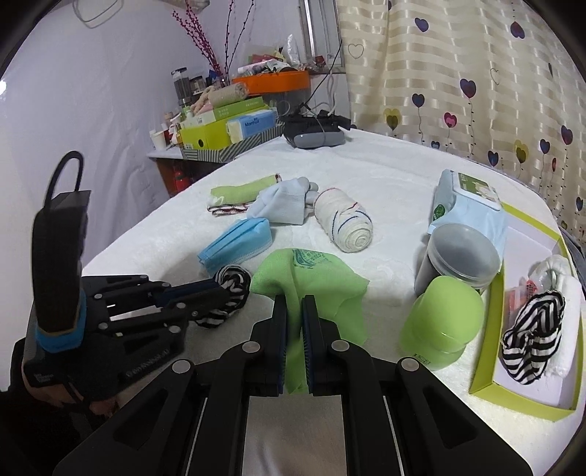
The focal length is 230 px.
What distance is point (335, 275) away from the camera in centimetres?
13.1

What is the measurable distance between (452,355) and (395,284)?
0.325 ft

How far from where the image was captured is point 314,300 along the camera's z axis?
4.36 inches

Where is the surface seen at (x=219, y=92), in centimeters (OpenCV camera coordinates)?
(-24.3, -51.4, 60.4)

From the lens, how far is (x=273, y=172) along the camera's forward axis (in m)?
0.410

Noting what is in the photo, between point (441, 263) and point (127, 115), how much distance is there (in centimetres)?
121.8

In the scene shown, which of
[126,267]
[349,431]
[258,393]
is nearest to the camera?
[349,431]

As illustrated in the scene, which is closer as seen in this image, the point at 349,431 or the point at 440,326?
the point at 349,431

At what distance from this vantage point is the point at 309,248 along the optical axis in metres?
0.249

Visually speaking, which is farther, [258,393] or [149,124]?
[149,124]

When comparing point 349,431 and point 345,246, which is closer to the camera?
point 349,431

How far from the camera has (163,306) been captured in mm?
152

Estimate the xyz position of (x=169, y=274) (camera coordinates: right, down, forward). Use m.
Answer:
(-0.146, 0.034, 0.242)

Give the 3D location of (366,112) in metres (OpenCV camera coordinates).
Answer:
(0.230, -0.408, 0.579)

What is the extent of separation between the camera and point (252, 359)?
0.072m

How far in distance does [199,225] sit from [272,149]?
298 mm

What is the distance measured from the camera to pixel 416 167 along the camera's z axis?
375 mm

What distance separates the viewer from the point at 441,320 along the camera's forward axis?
107 millimetres

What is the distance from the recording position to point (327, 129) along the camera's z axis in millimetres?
469

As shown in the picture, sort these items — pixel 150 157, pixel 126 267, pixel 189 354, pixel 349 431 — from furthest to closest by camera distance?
pixel 150 157 > pixel 126 267 > pixel 189 354 > pixel 349 431

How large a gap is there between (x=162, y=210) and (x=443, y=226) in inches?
16.70

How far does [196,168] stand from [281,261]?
1.100 metres

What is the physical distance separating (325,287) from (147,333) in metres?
0.112
